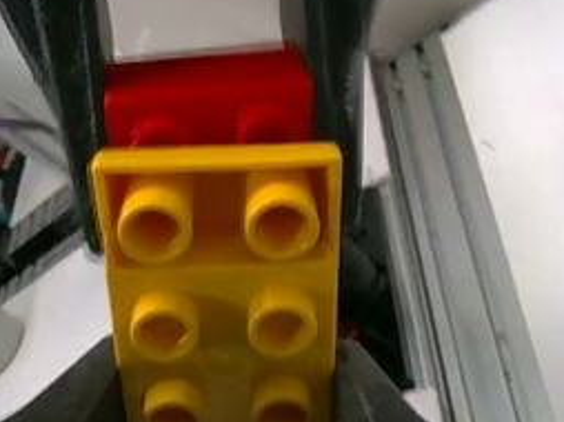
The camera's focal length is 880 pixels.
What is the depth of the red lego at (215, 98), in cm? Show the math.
Actual size ~ 3.1 cm
Endpoints: (104, 104), (311, 93)
Size in the image = sqrt((311 - 104)**2 + (104 - 93)**2) = 207 px
Distance = focal length * actual size / size in the image = 880 * 3.1 / 207 = 13.2 cm
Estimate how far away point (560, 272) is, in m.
0.549
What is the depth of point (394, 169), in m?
0.725
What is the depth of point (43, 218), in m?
1.168
